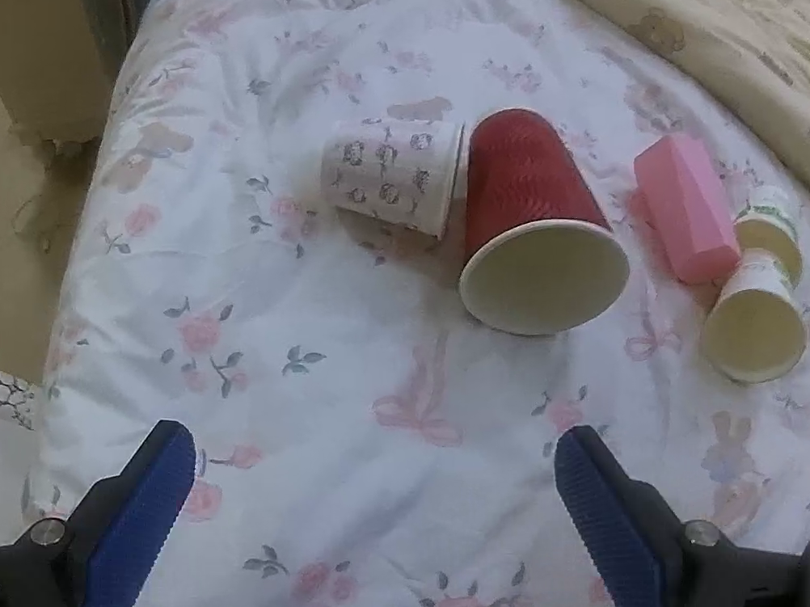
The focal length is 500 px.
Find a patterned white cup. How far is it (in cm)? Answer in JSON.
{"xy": [394, 175], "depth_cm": 25.3}
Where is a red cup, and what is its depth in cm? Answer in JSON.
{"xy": [537, 229], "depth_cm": 20.8}
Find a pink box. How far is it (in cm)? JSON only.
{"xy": [686, 216], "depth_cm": 28.2}
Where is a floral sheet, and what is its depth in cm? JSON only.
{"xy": [289, 358], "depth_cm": 24.3}
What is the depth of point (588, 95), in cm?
40.3
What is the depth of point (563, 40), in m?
0.445
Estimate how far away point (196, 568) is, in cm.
17.2
